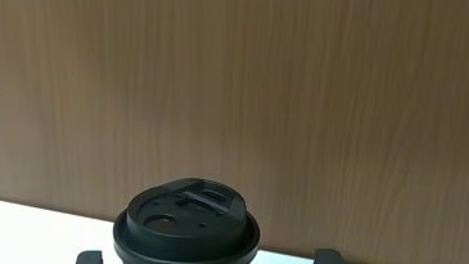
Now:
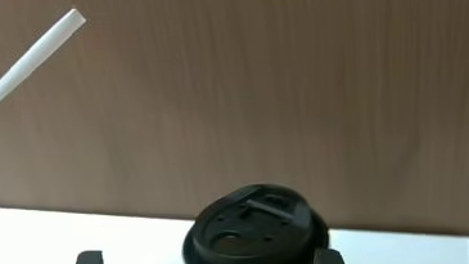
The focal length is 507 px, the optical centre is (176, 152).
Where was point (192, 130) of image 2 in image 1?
[133, 128]
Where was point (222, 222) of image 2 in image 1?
[158, 206]
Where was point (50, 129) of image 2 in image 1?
out of view
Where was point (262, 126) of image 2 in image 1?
[204, 134]
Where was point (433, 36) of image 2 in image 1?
[374, 71]
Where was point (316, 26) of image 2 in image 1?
[271, 44]
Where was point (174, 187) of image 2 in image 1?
[104, 185]
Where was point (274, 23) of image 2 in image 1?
[232, 34]
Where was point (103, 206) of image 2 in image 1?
[25, 196]
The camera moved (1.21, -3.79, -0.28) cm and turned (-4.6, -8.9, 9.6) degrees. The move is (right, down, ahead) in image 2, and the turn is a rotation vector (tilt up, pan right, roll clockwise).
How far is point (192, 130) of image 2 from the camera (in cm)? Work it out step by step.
In image 1: (133, 128)
Lens distortion: small
Without the rotation = (133, 128) rotated by (4.6, 8.9, -9.6) degrees = (205, 88)
Disparity in y = 88 - 130 = -42 px
Pixels from centre = 88 - 152 = -64 px
Depth = (focal length · move down - pixels from centre · move ahead) / disparity = (507 · (-3.79) - (-64) · (-0.28)) / (-42) = (-1921.53 - 17.92) / (-42) = -1939.45 / (-42) = 46.2 cm
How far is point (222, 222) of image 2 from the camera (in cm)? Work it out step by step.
In image 1: (158, 206)
Lens distortion: small
Without the rotation = (158, 206) rotated by (4.6, 8.9, -9.6) degrees = (243, 161)
Disparity in y = 161 - 222 = -61 px
Pixels from centre = 161 - 152 = 9 px
Depth = (focal length · move down - pixels from centre · move ahead) / disparity = (507 · (-3.79) - 9 · (-0.28)) / (-61) = (-1921.53 - (-2.52)) / (-61) = -1919.01 / (-61) = 31.5 cm
